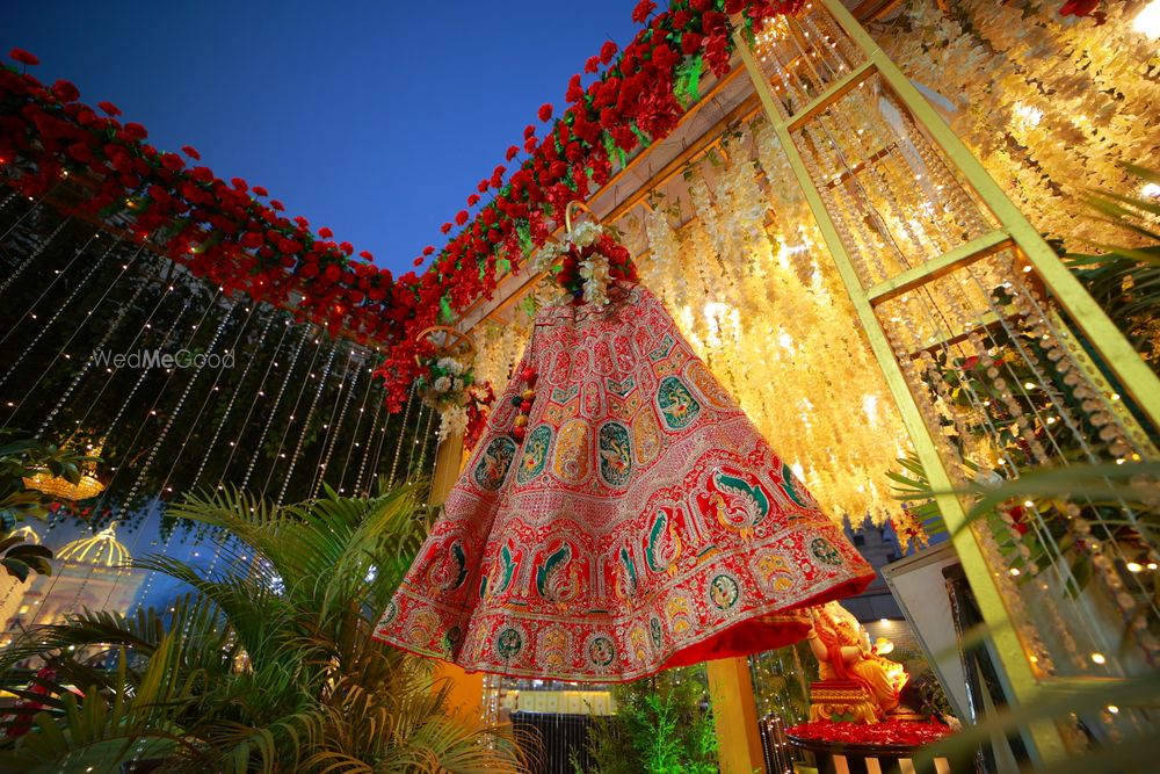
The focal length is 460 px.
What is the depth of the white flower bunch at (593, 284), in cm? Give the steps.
Opposite edges: (593, 254), (600, 309)
Real size ~ 19.7 cm
Apparent size = sqrt((600 - 593)**2 + (309 - 254)**2) = 55 px
Depth = focal length * real size / apparent size = 460 * 19.7 / 55 = 164.8 cm
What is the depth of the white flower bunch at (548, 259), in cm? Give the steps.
Opposite edges: (536, 270), (567, 243)
Real size ~ 16.0 cm
Apparent size = sqrt((567 - 536)**2 + (270 - 243)**2) = 41 px
Depth = focal length * real size / apparent size = 460 * 16.0 / 41 = 179.5 cm
